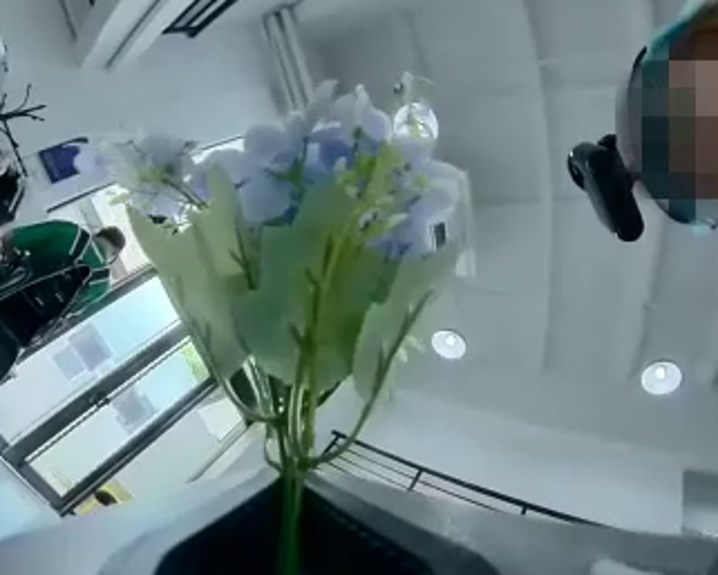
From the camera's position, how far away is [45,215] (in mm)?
1853

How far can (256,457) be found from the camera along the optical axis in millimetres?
3859

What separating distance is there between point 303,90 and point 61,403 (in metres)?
4.311

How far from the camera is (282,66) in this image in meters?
3.652

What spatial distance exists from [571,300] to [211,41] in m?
5.757

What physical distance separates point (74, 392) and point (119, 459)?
89.4cm

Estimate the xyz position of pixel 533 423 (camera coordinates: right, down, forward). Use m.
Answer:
(2.742, 2.029, 4.900)

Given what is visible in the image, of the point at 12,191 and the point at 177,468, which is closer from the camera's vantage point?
the point at 12,191

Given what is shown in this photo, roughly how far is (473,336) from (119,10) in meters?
6.046

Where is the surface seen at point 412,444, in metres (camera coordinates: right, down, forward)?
(0.882, 2.369, 4.958)

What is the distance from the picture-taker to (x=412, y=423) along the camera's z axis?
5.341m

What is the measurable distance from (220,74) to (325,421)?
4937 mm

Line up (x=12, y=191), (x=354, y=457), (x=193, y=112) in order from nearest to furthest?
(x=12, y=191)
(x=193, y=112)
(x=354, y=457)

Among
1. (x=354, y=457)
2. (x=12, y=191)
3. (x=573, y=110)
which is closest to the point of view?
(x=12, y=191)

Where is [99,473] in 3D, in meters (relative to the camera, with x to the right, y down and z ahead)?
(-2.509, 1.883, 2.450)

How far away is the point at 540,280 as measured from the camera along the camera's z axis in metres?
4.840

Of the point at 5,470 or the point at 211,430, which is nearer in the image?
the point at 5,470

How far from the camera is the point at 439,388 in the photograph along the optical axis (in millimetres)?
5887

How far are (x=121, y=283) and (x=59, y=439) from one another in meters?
1.651

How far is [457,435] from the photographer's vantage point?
5.009 meters

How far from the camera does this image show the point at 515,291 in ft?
16.738

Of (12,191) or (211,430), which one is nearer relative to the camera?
(12,191)

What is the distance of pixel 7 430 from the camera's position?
1772 millimetres
